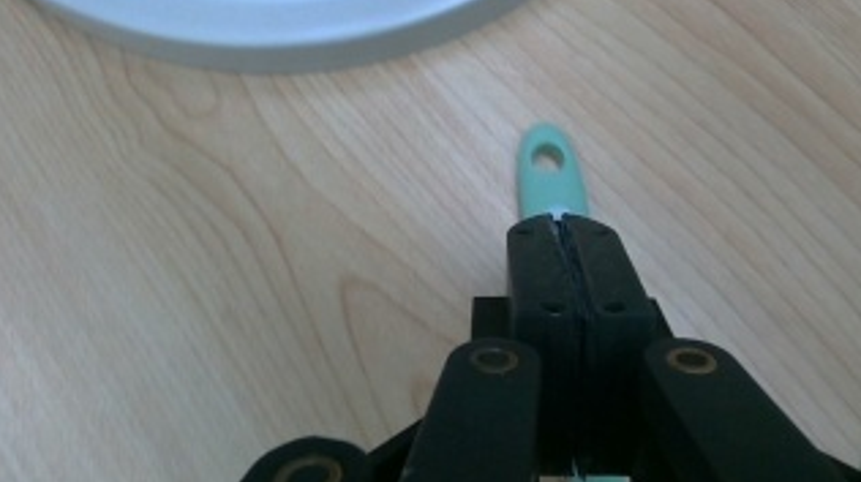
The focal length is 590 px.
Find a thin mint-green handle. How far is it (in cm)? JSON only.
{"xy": [551, 191], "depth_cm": 13.9}
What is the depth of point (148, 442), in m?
0.124
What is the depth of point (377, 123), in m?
0.144
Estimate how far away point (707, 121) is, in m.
0.147
